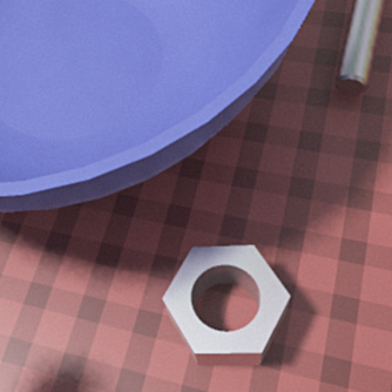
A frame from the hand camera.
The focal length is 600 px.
[request] Based on this photo, what's the distance between the spot at x=22, y=225 and the nut at x=231, y=271? In centimeters, please.
[reply] 6.2
[request] Tell me the distance from the camera to the nut at x=231, y=271. In centimeters, please.
[reply] 14.9
[request] how far away is the bowl at x=26, y=38 from the camera in this shot
In centimeters, please.
[reply] 19.6
[request] I'd like the distance from the camera to the spot at x=112, y=13. In centimeters, please.
[reply] 19.8
[request] In this picture, how far from the camera is the spot at x=278, y=290? In centimeters, please.
[reply] 14.2
[request] Ranking the spot at x=55, y=378 and the spot at x=22, y=24 by distance from the camera, which comes out farther?
[reply] spot at x=22, y=24
